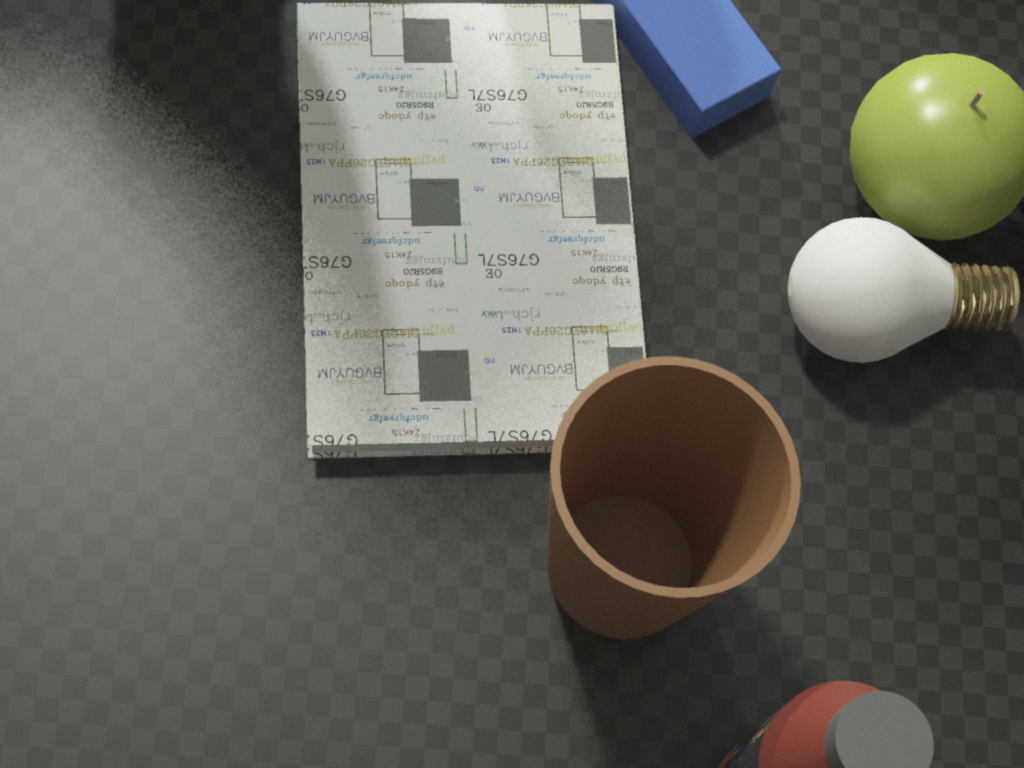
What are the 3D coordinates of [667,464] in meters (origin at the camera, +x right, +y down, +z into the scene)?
(0.056, 0.029, 0.679)

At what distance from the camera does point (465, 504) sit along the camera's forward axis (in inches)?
27.75

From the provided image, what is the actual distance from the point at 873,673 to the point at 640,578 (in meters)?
0.094

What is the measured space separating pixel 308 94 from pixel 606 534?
8.26 inches

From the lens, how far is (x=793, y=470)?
0.607m

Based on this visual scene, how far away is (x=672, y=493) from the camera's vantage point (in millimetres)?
694

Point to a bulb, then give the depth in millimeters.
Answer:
(889, 291), 696 millimeters

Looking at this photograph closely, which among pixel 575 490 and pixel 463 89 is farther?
pixel 463 89

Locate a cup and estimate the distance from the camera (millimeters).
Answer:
(665, 494), 698 millimeters

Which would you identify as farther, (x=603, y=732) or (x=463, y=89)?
(x=463, y=89)

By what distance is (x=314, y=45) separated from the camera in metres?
0.751

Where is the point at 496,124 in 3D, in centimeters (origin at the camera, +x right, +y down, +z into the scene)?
(-0.6, -10.3, 74.7)

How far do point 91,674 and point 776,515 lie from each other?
0.249 metres

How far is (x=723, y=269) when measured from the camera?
751 millimetres

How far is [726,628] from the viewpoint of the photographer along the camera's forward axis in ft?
2.292

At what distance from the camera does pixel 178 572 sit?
0.684 meters

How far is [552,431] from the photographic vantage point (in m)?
0.703

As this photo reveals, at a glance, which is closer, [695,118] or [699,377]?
[699,377]
